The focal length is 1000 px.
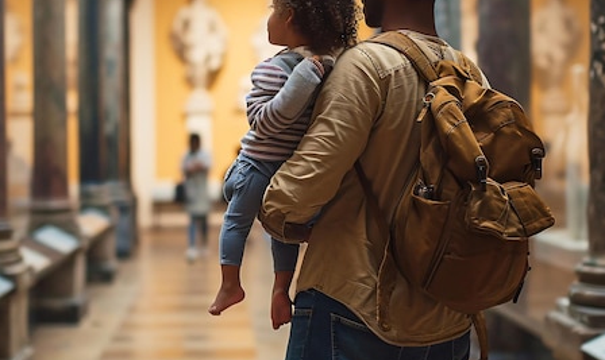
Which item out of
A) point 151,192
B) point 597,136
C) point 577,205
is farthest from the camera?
point 151,192

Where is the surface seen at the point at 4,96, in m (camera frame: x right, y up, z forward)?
(-1.97, 0.55, 6.56)

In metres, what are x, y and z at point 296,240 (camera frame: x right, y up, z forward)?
(-0.01, -0.14, 2.23)

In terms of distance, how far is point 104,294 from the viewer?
10912 millimetres

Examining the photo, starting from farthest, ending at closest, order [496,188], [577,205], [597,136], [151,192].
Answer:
[151,192] > [577,205] > [597,136] > [496,188]

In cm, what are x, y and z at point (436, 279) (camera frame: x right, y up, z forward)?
(28, -21, 205)

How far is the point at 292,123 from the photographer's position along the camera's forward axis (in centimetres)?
220

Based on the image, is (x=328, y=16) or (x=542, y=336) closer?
(x=328, y=16)

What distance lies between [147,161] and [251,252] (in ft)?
18.2

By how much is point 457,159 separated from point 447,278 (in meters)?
0.24

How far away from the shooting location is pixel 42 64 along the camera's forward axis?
9.01m

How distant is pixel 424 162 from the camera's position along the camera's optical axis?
208 centimetres

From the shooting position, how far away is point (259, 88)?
7.45 ft

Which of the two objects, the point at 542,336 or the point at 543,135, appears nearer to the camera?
the point at 542,336

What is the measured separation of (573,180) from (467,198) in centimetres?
560

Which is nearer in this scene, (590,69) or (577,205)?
(590,69)

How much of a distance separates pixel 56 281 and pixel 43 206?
0.68m

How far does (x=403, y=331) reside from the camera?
7.03ft

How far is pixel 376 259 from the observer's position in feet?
7.12

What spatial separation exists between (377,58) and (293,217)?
15.5 inches

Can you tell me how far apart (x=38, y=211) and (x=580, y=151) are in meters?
4.78

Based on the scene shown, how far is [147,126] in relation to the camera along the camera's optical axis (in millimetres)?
19966

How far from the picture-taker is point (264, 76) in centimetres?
227
